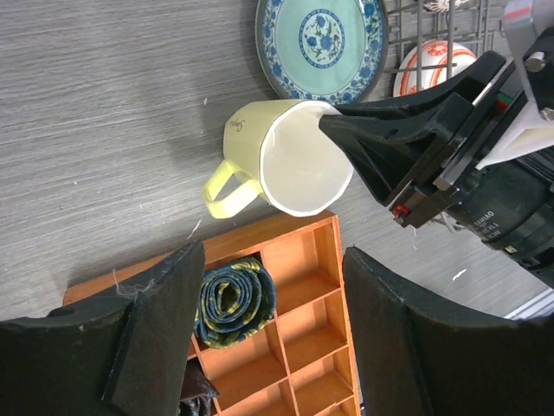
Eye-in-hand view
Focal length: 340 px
distance, fingertips to the mug located at (286, 162)	151mm
the wooden tray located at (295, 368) sideways correction	23mm right
the wooden tray observed depth	390mm
